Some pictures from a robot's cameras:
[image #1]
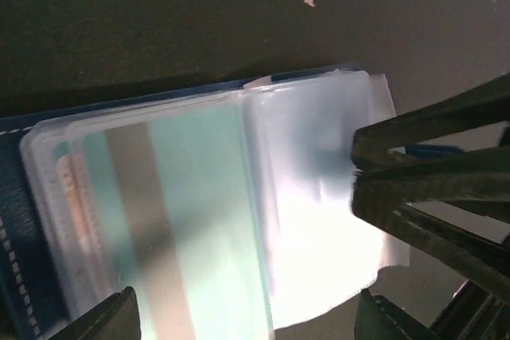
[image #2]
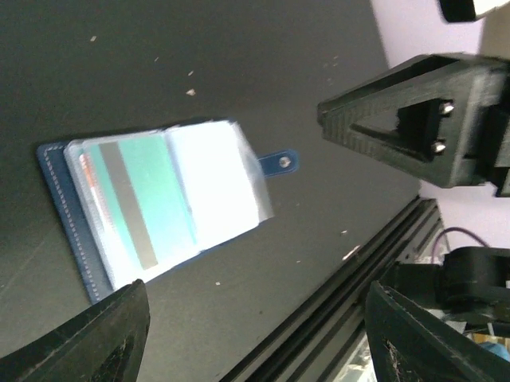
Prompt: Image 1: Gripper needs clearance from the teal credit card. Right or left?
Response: right

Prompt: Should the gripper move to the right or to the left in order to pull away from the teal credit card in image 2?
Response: right

